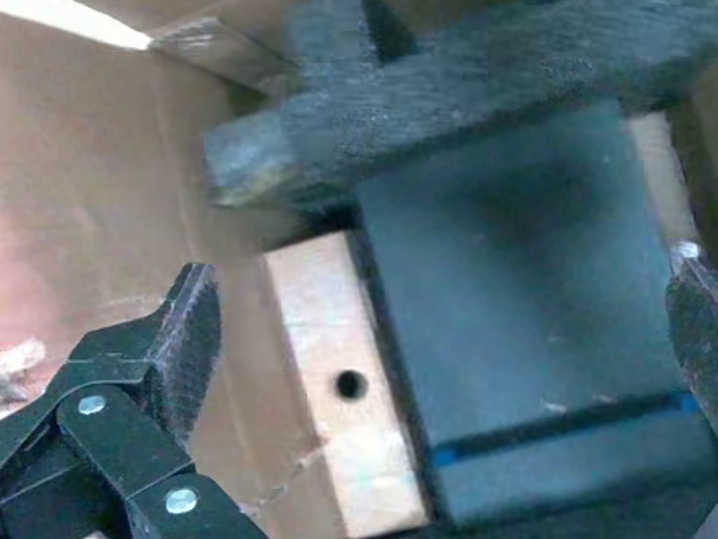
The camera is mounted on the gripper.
1. distance camera the dark block at column 519, row 321
I need it in inches.
14.4
2. What's the as-the-crow-flies distance from the surface at column 518, row 499 to the dark block at column 519, row 321? I need it in inches.
3.7
3. Distance of the surface at column 432, row 309 from the lens? I need it in inches.
14.7
4. What's the distance to the surface at column 500, row 468 from the camera position? I need it in inches.
14.7
5. Report the point-to-point distance between the surface at column 500, row 468 and the surface at column 553, row 403. I need it in inches.
1.8
6. Tell me the distance from the camera to the surface at column 576, row 288. I need it in inches.
14.1
